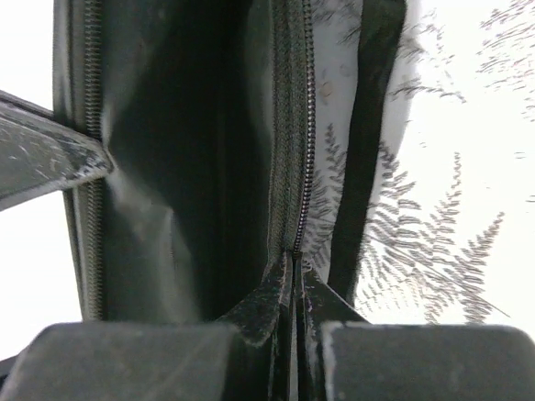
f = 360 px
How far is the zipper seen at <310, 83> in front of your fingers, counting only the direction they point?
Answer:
approximately 0.041 m
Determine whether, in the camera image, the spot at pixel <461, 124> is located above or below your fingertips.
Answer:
above
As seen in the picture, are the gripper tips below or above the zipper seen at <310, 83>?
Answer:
below
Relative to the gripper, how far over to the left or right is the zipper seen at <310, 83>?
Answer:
right: 0.007 m
